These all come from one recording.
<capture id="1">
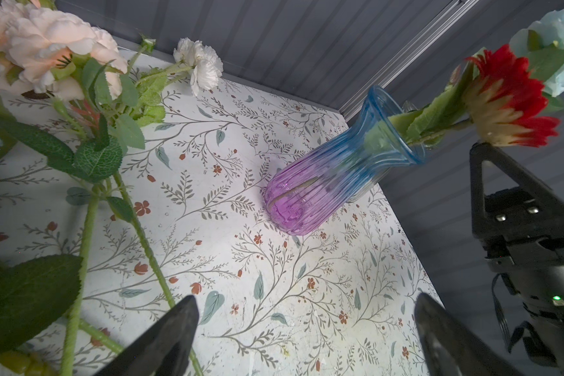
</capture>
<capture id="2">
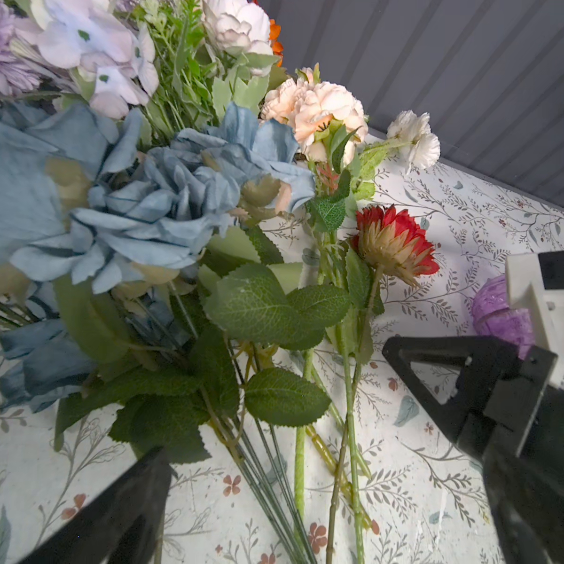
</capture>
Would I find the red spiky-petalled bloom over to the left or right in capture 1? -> right
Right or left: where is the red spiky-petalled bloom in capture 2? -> right
